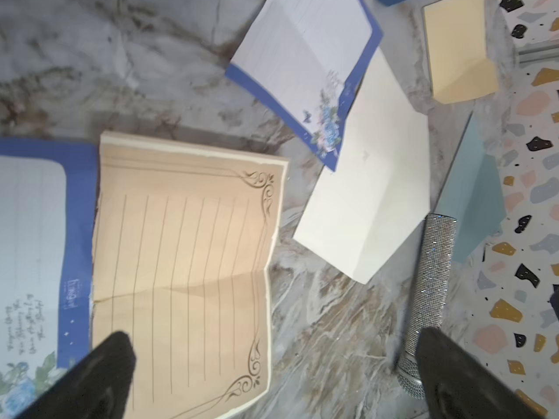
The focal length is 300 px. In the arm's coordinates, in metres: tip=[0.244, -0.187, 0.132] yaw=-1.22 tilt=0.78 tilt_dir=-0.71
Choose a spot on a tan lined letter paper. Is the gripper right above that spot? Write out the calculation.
Tan lined letter paper: pixel (187, 267)
Where the gripper would land: (149, 242)
Offset right in the picture ≈ 0.025 m
Offset up in the picture ≈ -0.023 m
Picture right, in the arm's axes = (cos(yaw), sin(yaw)) = (cos(-1.22), sin(-1.22)) = (0.344, -0.939)
Picture up, in the arm's axes = (-sin(yaw), cos(yaw)) = (0.939, 0.344)
Move = offset right · picture right + offset up · picture up = 0.025 · (0.344, -0.939) + (-0.023) · (0.939, 0.344) = (-0.013, -0.031) m
Goal = tip + move = (0.244, -0.187) + (-0.013, -0.031) = (0.231, -0.218) m
Length of the move = √((-0.013)² + (-0.031)²) = 0.034 m
Lined up (within 0.02 m)? 0.034 ≥ 0.02, so no
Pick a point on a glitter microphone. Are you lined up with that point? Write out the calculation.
Glitter microphone: pixel (432, 280)
Where the gripper would land: (149, 242)
Offset right in the picture ≈ 0.357 m
Offset up in the picture ≈ -0.120 m
Picture right, in the arm's axes = (cos(yaw), sin(yaw)) = (cos(-1.22), sin(-1.22)) = (0.344, -0.939)
Picture up, in the arm's axes = (-sin(yaw), cos(yaw)) = (0.939, 0.344)
Move = offset right · picture right + offset up · picture up = 0.357 · (0.344, -0.939) + (-0.120) · (0.939, 0.344) = (0.010, -0.377) m
Goal = tip + move = (0.244, -0.187) + (0.010, -0.377) = (0.254, -0.564) m
Length of the move = √(0.010² + (-0.377)²) = 0.377 m
Lined up (within 0.02 m)? 0.377 ≥ 0.02, so no
